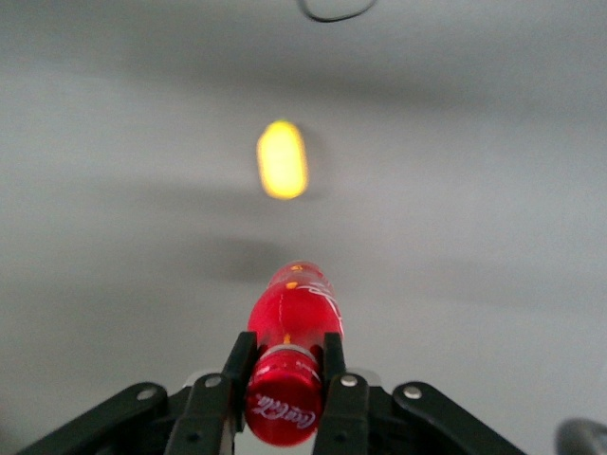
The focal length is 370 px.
Question: Quick check: how far is the spot at <414, 56> from the spot at <39, 327> in cm? Roughly is fine.
Answer: 60

Question: Quick check: how far is the spot at <248, 411> from the spot at <566, 378> in cm? Roughly is fine.
Answer: 55

Question: Quick check: how far is the spot at <164, 117> from the spot at <261, 136> in cm? Roughly is fine.
Answer: 12

Question: Could you estimate how far the spot at <39, 327> is from the camera in cm? Roughly is fine.
Answer: 50

Question: The spot at <356, 287> further away than the spot at <414, 56>? (Y/N)
Answer: Y

